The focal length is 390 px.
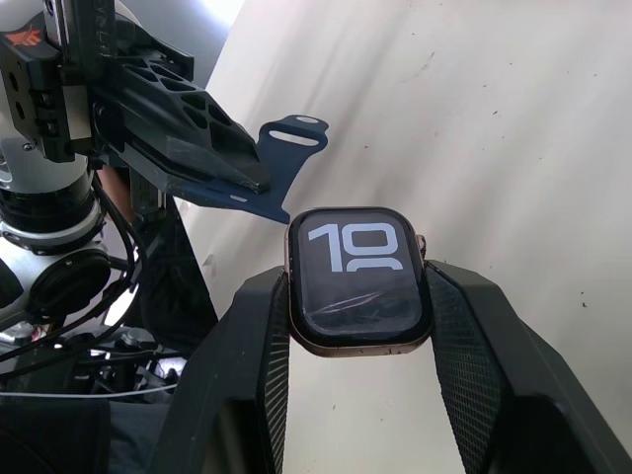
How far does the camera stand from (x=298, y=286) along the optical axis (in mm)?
95

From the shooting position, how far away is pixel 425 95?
0.202m

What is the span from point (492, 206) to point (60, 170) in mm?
234

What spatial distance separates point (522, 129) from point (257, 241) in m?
0.203

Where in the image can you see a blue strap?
[279,161]

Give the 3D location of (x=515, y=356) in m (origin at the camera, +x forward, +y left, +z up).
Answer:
(0.061, -0.032, -0.019)

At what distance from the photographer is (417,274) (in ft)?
0.317

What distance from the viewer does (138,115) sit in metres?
0.114

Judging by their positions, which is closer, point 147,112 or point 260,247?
point 147,112

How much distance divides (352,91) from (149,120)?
0.179 m

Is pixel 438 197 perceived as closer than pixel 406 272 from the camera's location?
No

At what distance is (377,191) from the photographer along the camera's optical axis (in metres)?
0.209

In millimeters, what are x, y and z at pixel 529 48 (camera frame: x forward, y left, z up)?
(159, -90, 78)

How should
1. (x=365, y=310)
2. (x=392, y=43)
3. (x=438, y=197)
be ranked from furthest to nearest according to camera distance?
1. (x=392, y=43)
2. (x=438, y=197)
3. (x=365, y=310)

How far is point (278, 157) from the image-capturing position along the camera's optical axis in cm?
12.5

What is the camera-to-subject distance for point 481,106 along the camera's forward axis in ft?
0.558

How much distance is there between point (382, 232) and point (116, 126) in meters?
0.091

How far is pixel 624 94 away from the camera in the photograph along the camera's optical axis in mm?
125
